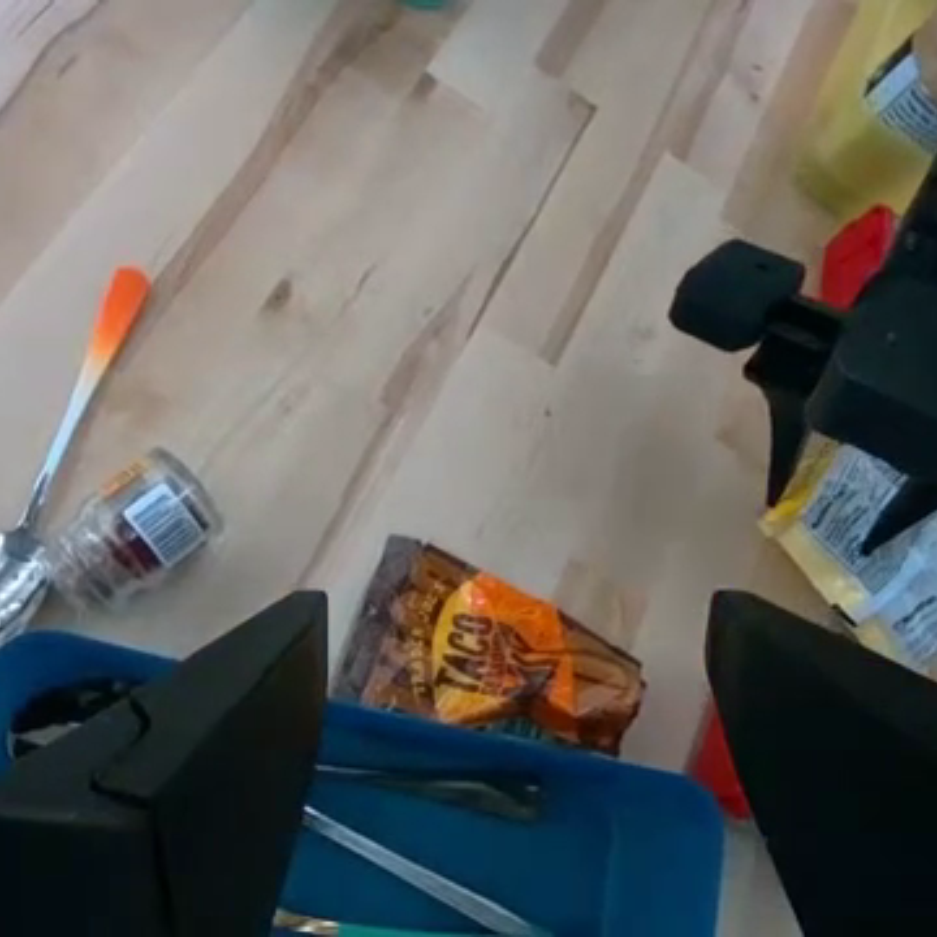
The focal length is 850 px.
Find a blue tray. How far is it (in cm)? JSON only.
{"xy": [607, 870], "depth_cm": 34.7}
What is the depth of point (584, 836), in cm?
34.8
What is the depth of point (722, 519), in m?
0.41
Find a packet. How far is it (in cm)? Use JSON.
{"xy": [469, 654], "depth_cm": 34.4}
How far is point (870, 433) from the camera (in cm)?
27.3
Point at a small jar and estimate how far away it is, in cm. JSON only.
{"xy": [149, 519], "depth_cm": 29.8}
